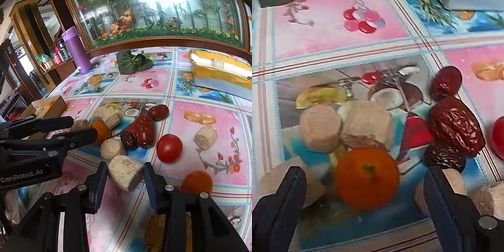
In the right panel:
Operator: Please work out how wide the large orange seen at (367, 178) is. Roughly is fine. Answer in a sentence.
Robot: The span of the large orange seen at (367, 178) from edge to edge is 3 centimeters.
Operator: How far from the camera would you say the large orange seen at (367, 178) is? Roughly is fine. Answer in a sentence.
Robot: The large orange seen at (367, 178) sits 13 centimeters from the camera.
